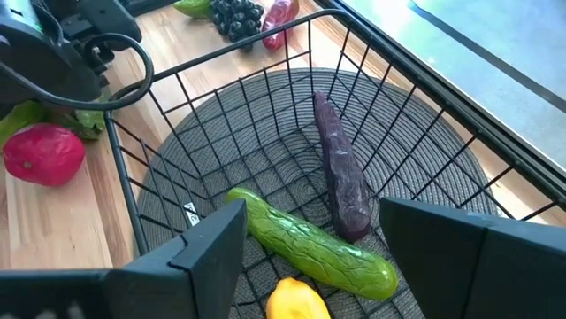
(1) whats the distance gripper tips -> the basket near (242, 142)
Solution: Around 24.7 cm
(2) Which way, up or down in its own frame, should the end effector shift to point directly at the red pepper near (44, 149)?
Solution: Down
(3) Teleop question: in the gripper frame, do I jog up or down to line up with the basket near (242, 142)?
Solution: Down
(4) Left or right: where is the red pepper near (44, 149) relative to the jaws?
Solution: Left
